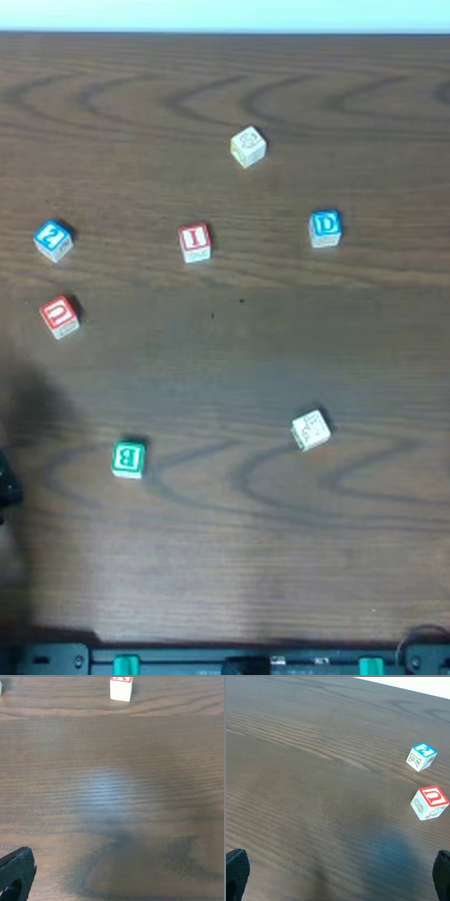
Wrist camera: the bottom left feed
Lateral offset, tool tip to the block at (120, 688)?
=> left 1.3 centimeters
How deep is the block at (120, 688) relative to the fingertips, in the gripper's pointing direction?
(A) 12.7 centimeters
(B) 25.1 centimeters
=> B
